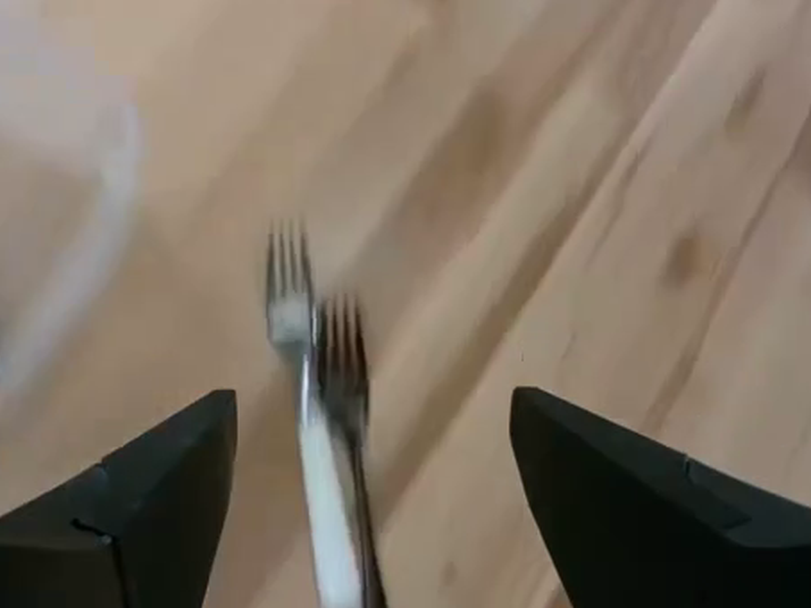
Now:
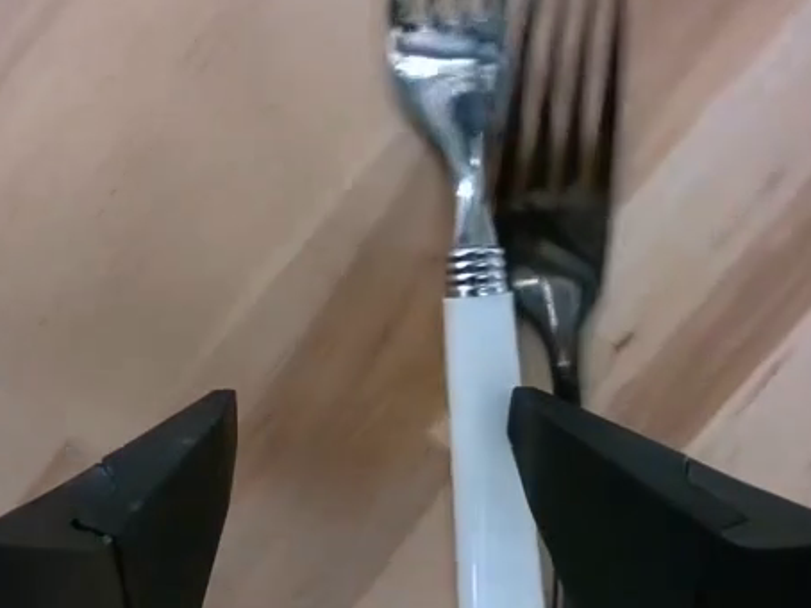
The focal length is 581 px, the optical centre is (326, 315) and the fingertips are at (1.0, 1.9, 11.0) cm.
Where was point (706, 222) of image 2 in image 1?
[407, 383]
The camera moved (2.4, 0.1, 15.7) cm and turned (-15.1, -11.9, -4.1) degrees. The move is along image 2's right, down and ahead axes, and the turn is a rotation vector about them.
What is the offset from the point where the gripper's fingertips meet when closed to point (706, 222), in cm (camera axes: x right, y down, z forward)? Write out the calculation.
Match in image 1: (407, 383)
Lens distortion: small
With the camera's turn undone = (407, 383) rotated by (15.1, 11.9, 4.1) degrees = (537, 239)
Shift in x = 537 − 706 = -169 px
Pixels from centre = 537 − 326 = 211 px
Depth = (focal length × move right − pixels from centre × move ahead) ÷ shift = (581 × 2.4 − 211 × 15.7) ÷ (-169) = (1394.4 − 3312.7) ÷ (-169) = -1918.3 ÷ (-169) = 11.4 cm
Right of the camera = (x − centre x) × depth ÷ focal length = (706 − 326) × 11.4 ÷ 581 = 7.5 cm
Down from the camera = (y − centre y) × depth ÷ focal length = (222 − 315) × 11.4 ÷ 581 = -1.8 cm
Offset = (right, down, depth) − fingertips = (7.5, -1.8, 11.4) − (1.0, 1.9, 11.0) = (6.5, -3.7, 0.4) cm
Between the fingers? no
